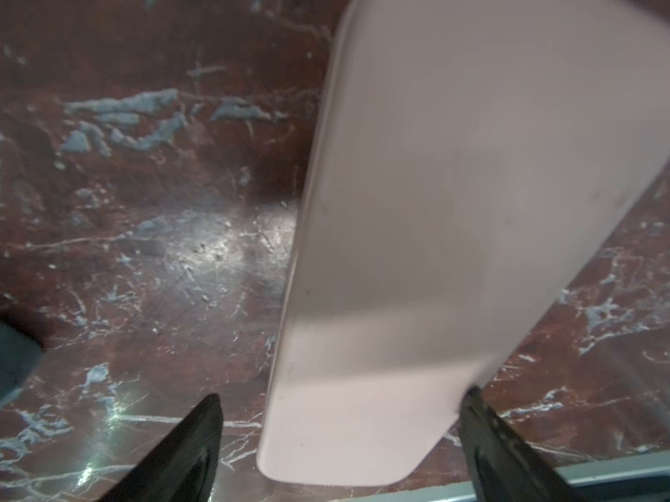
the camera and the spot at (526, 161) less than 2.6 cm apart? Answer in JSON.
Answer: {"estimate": false}
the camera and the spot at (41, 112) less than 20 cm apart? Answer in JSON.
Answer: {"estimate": true}
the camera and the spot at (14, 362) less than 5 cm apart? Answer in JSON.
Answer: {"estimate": false}
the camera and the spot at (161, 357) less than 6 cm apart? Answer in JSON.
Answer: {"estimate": false}
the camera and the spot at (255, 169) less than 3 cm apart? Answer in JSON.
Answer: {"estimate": false}
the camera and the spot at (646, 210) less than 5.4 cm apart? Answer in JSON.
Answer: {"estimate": false}
